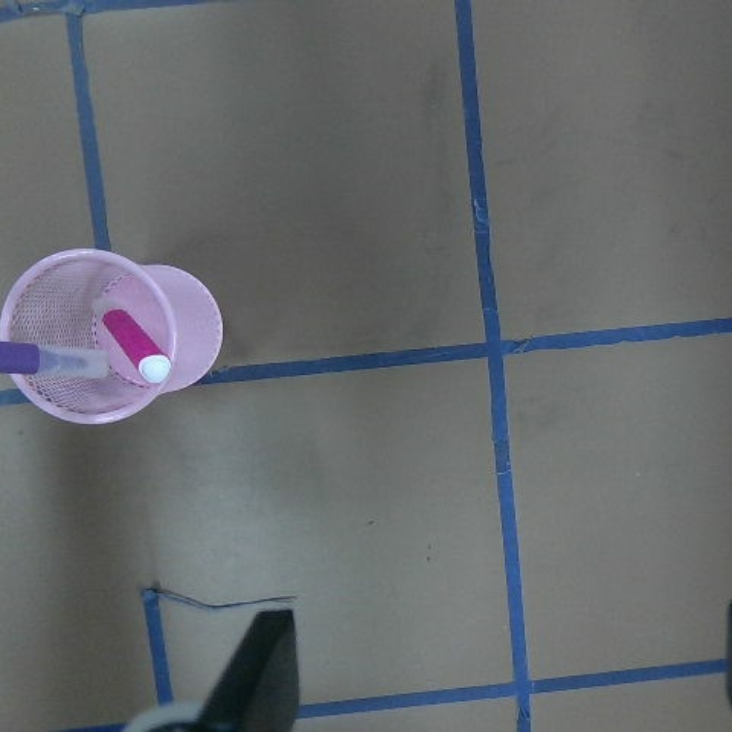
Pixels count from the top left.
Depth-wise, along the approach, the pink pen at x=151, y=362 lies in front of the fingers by 7.7 in.
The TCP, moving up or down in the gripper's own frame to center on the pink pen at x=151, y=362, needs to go 1.5 in up.
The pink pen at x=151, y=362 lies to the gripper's left.
